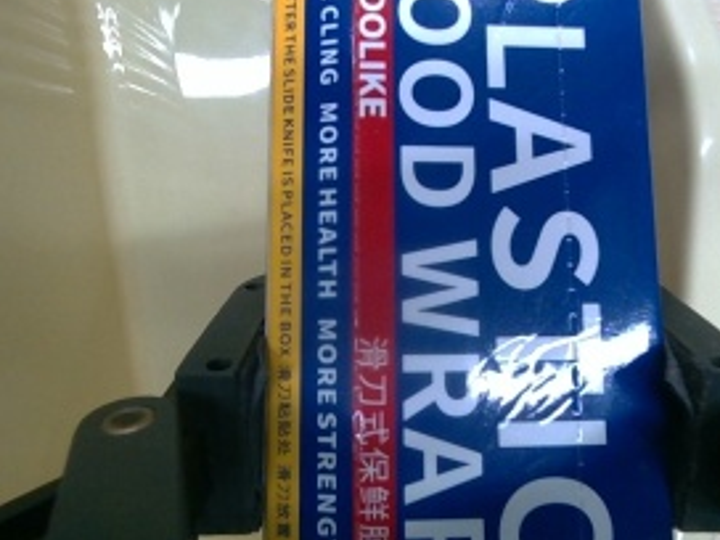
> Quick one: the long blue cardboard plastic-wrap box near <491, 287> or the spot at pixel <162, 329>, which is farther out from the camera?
The spot at pixel <162, 329>.
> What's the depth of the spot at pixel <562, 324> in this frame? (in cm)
7.8 cm.
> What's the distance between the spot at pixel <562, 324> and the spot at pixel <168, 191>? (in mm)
187 mm.
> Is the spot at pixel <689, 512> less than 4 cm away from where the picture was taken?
No.
